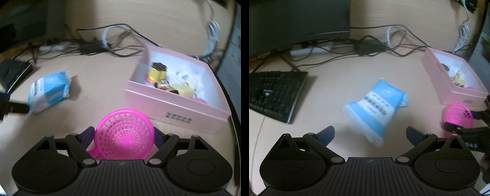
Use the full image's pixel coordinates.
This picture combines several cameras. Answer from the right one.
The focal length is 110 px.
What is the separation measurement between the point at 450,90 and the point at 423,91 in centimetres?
6.6

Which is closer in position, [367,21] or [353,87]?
[353,87]

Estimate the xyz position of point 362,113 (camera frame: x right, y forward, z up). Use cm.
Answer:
(-1.9, 19.9, -1.9)

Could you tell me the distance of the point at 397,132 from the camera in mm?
182

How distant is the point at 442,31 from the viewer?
328 mm

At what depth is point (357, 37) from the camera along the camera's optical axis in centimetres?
34.2

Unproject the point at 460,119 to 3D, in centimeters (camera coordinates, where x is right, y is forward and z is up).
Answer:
(19.5, 19.6, -3.8)

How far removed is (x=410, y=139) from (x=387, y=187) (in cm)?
8.3

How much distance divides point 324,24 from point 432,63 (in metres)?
0.293

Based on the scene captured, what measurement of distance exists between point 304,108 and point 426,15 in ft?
1.535

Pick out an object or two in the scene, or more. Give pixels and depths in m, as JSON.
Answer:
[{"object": "keyboard", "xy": [276, 94], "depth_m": 0.169}, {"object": "blue-and-white tissue packet", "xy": [377, 108], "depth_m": 0.207}, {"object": "monitor", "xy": [297, 19], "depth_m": 0.176}, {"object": "desk", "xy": [342, 72], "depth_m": 0.268}]

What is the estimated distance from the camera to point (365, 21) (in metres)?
0.302

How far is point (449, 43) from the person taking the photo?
0.365m

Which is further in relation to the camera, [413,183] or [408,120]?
[408,120]

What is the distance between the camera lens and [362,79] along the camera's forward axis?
25.6 cm

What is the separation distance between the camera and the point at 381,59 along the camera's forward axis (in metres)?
0.318

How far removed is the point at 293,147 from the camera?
6.4cm
